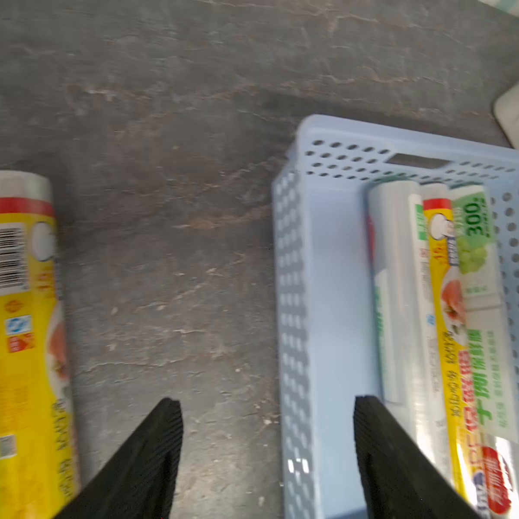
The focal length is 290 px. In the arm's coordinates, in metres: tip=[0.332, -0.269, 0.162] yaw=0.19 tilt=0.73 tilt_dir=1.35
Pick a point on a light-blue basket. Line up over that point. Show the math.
Light-blue basket: at (341, 152)
Where the gripper would land: (201, 355)
Error right in the picture ≈ 0.097 m
Error up in the picture ≈ 0.147 m
Picture right, in the arm's axes = (cos(yaw), sin(yaw)) = (cos(0.19), sin(0.19)) = (0.982, 0.189)
Picture up, in the arm's axes = (-sin(yaw), cos(yaw)) = (-0.189, 0.982)
Move = error right * picture right + error up * picture up = 0.097 * (0.982, 0.189) + 0.147 * (-0.189, 0.982) = (0.067, 0.163) m
Target = tip + move = (0.332, -0.269) + (0.067, 0.163) = (0.399, -0.106) m
Distance to move = sqrt(0.067^2 + 0.163^2) = 0.176 m
Lined up before moving (within 0.02 m)? 0.176 >= 0.02, so no
